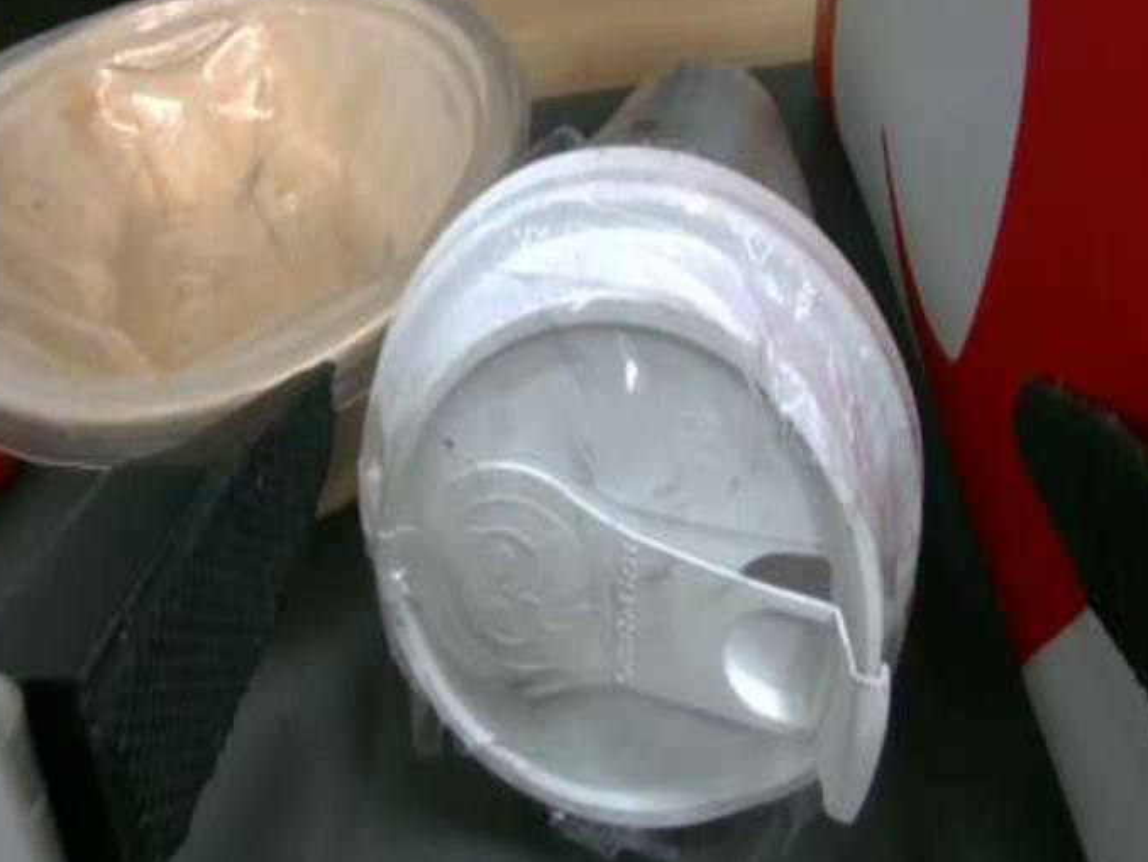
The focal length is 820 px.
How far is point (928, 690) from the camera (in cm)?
16.1
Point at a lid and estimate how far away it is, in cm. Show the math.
Pixel: (634, 491)
Edge pixels: (361, 487), (920, 487)
Span in pixels = 920 - 361 = 559 px
True span ~ 8.0 cm
Depth = focal length * true span / span in pixels = 820 * 8.0 / 559 = 11.7 cm
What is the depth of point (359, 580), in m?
0.20
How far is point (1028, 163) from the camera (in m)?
0.13
